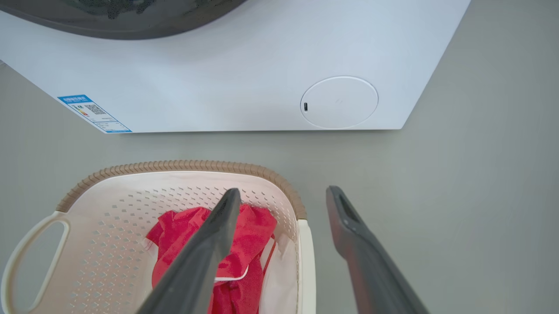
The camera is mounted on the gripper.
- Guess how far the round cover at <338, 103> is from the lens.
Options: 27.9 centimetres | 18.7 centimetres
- 27.9 centimetres
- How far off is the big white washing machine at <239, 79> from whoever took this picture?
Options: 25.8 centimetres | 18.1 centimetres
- 25.8 centimetres
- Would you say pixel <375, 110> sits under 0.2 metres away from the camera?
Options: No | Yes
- No
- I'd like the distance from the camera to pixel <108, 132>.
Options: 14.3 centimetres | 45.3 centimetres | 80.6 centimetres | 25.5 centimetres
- 45.3 centimetres
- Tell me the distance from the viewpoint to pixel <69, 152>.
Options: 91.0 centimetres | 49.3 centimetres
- 49.3 centimetres
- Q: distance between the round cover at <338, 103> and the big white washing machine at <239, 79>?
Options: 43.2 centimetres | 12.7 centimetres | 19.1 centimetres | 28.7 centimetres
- 12.7 centimetres
